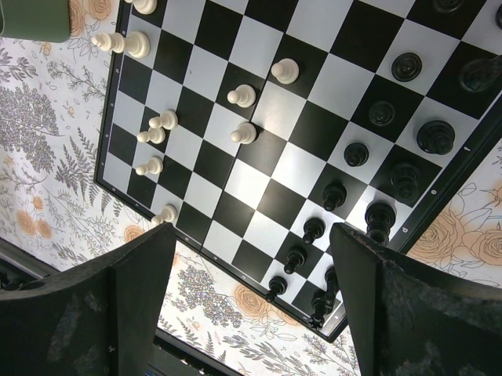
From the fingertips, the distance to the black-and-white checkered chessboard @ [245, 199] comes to 10.4cm.
